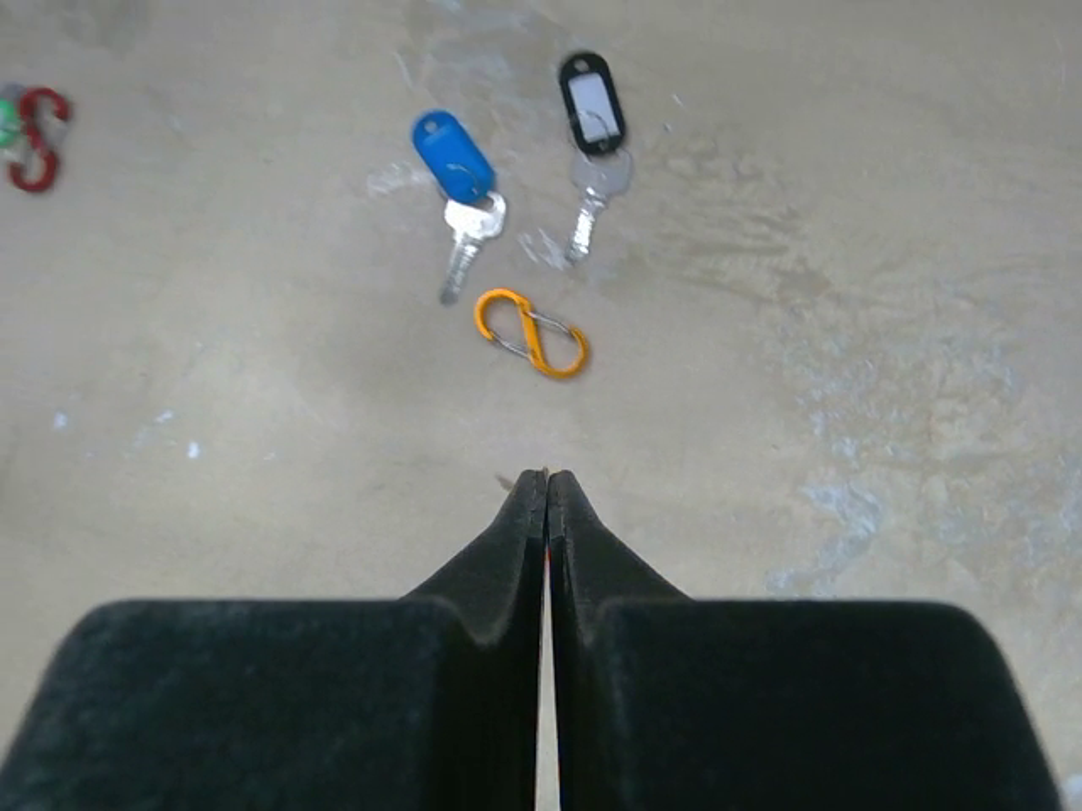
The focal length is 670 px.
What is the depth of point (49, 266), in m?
0.317
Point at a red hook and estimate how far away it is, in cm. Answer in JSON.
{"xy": [39, 147], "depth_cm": 31.8}
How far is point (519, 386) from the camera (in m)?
0.279
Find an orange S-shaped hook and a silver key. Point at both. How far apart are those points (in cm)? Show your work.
Orange S-shaped hook: at (531, 350), depth ≈ 27.6 cm
Silver key: at (475, 227), depth ≈ 28.6 cm
Difference in the image plane ≈ 6.0 cm
Depth difference = 28.6 - 27.6 = 1.0 cm
Distance = sqrt(difference in the image plane^2 + depth difference^2) = sqrt(6.0^2 + 1.0^2) = 6.1 cm
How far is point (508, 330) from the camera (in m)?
0.281
